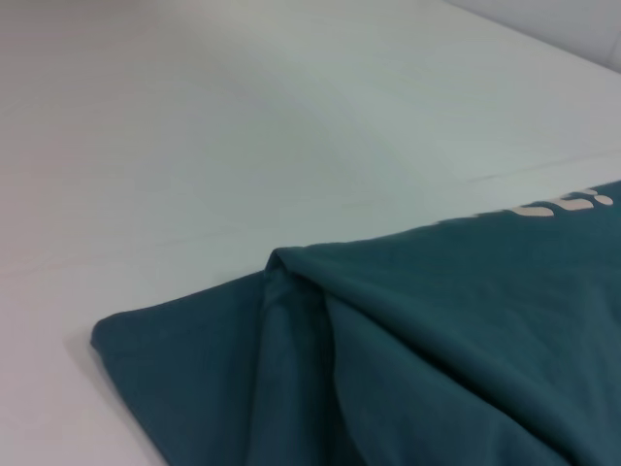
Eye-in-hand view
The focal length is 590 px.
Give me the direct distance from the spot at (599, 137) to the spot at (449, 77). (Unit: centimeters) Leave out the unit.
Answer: 19.5
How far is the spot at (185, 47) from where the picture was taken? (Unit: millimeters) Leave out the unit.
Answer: 696
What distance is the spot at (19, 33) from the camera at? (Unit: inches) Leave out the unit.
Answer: 25.6
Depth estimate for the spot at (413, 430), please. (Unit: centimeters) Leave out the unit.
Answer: 23.4
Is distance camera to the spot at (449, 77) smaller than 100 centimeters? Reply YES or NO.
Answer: YES.
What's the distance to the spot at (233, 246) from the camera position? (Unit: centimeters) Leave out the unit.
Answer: 37.6
